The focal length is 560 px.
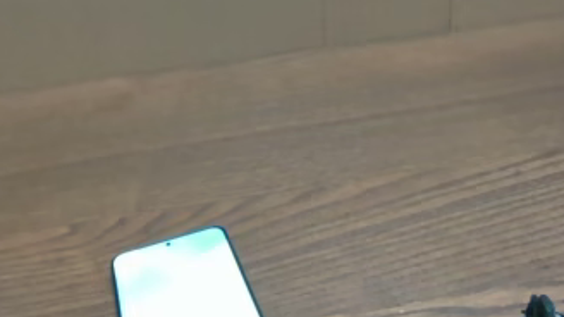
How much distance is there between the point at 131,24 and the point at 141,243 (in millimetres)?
296

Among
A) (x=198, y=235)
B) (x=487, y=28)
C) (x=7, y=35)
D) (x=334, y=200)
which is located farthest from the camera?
(x=487, y=28)

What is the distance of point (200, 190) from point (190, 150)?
2.34 inches

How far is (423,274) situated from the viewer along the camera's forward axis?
335mm

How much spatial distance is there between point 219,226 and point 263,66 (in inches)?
10.41

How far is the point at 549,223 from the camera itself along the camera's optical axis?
36.4cm

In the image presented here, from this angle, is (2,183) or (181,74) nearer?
(2,183)

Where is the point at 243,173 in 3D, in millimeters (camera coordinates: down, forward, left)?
(11, 435, 31)

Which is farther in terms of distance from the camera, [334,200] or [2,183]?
[2,183]

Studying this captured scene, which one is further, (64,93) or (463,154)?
(64,93)

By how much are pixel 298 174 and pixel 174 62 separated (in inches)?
10.02

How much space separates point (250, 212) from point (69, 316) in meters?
0.134

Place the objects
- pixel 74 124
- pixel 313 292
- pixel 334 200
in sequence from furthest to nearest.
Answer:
pixel 74 124 → pixel 334 200 → pixel 313 292

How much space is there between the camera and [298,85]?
1.820 ft

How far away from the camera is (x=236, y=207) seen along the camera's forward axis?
0.398m

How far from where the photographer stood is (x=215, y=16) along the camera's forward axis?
1.947 feet

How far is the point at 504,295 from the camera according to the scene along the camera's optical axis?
318mm

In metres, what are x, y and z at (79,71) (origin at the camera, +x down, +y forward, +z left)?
(-0.095, 0.598, 0.222)

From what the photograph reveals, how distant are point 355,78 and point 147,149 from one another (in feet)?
0.719

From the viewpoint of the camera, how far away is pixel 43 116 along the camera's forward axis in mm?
539

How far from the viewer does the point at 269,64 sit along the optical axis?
60.5cm

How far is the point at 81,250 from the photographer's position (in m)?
0.371

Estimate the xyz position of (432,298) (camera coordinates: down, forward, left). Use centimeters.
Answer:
(7.8, 31.9, -8.3)
